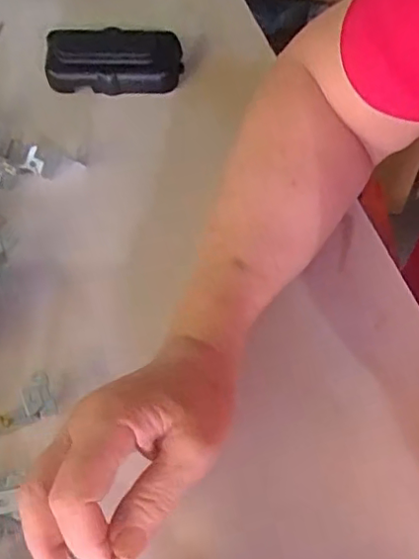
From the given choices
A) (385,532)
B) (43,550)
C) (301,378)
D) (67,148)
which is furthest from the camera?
(67,148)

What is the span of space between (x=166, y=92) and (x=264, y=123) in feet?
0.46

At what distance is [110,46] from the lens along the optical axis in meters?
0.50

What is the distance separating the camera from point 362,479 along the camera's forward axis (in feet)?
1.13

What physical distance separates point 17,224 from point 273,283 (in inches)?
8.08

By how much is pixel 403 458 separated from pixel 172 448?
0.523ft

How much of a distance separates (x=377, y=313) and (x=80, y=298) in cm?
21.6

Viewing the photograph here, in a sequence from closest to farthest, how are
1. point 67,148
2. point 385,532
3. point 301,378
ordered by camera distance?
point 385,532, point 301,378, point 67,148

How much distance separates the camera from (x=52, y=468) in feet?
0.92

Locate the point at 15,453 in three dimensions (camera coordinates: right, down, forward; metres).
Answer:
(-0.128, 0.117, 0.379)

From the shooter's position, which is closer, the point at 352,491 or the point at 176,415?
the point at 176,415

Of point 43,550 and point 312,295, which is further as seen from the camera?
point 312,295

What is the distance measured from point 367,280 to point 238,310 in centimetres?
11.8

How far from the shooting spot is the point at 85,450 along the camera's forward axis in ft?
0.89

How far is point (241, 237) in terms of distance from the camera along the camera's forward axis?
0.36 metres

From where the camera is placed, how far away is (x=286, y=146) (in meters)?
0.38

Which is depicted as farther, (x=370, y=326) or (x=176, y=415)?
(x=370, y=326)

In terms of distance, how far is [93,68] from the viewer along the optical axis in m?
0.50

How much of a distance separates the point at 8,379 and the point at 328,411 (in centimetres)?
22.4

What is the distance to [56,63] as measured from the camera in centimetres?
50.0

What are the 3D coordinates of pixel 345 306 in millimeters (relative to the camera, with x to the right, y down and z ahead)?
(101, 21, 409)

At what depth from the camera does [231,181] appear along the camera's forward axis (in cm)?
37.6

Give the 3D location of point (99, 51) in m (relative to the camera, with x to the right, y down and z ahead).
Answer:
(-0.085, -0.177, 0.496)
